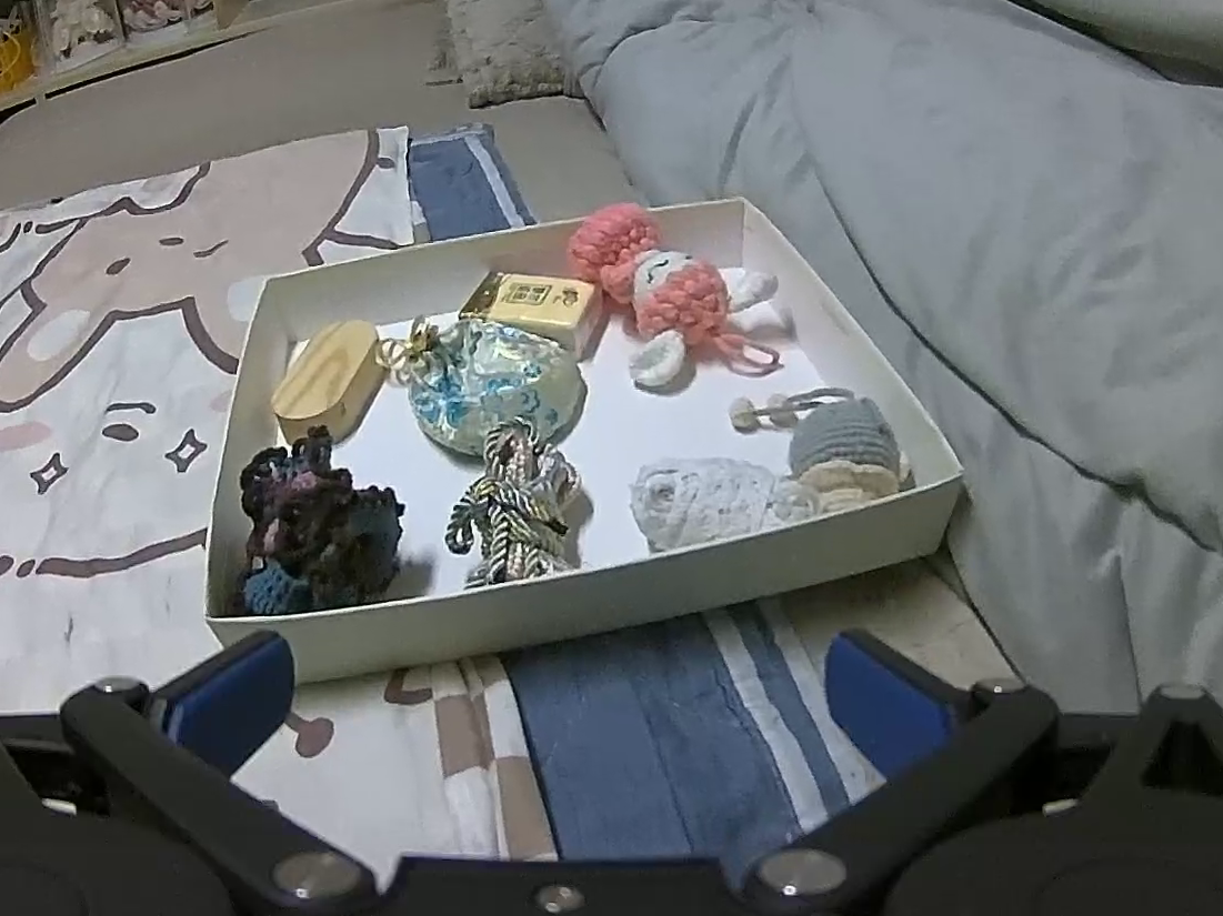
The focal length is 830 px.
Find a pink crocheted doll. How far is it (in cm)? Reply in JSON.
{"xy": [688, 301], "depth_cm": 44.1}
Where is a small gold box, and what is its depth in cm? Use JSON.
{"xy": [563, 311], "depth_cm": 46.6}
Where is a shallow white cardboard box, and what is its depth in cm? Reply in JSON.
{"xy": [625, 426], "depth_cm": 42.7}
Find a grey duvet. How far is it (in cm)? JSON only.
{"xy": [1125, 211], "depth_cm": 31.3}
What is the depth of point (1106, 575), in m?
0.26
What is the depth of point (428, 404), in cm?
41.3
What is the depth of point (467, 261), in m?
0.51
